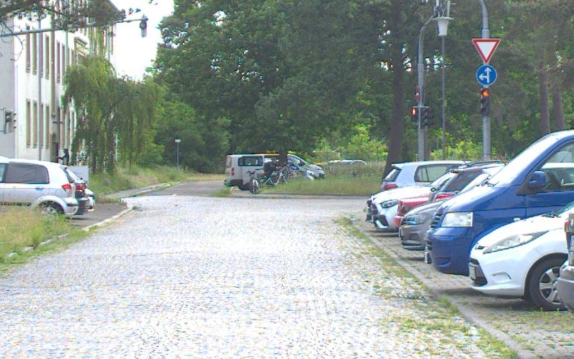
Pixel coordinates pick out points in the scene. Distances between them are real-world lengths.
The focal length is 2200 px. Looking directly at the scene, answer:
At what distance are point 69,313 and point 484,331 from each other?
421cm

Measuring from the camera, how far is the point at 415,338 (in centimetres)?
1895

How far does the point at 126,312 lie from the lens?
21674mm

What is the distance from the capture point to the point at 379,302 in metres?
24.1

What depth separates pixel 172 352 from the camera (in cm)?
1698

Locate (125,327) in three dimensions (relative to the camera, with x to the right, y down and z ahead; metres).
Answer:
(-1.44, 1.30, 19.65)

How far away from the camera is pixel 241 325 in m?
19.9

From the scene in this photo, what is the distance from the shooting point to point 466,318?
72.6ft

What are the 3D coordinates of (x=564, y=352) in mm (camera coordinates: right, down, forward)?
(2282, 1412, 18044)

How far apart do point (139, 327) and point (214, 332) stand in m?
0.96

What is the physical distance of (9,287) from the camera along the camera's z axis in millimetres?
26724

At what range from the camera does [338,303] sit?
23.2 metres

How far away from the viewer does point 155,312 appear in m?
21.7

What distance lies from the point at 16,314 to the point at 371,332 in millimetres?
4353

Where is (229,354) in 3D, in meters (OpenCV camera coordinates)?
(-0.44, 1.33, 16.84)

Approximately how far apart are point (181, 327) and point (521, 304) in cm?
564
